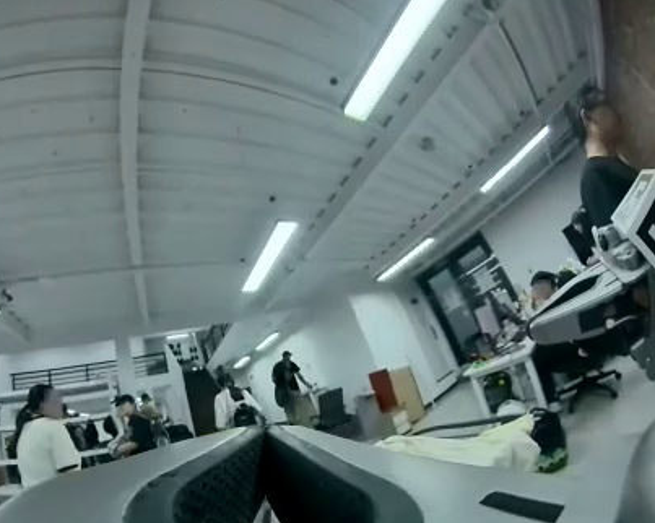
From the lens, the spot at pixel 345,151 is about 2.448 m away.
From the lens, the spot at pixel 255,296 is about 4.270 m away.
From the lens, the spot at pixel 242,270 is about 3.391 m away.
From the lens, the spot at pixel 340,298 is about 4.726 m away.
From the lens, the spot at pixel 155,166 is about 1.606 m away.
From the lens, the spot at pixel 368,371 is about 4.165 m away.
